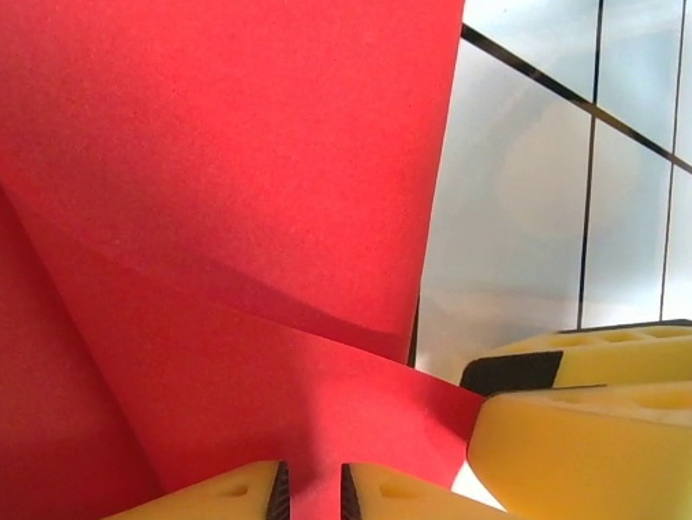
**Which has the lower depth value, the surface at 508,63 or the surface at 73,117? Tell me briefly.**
Going with the surface at 73,117.

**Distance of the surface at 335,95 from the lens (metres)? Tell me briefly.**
Estimated at 0.105m.

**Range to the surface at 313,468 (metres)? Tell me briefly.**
Looks like 0.099m.

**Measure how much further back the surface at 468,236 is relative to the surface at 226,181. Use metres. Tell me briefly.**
The surface at 468,236 is farther by 0.060m.

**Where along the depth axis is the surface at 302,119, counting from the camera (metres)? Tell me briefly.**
About 0.099m from the camera.

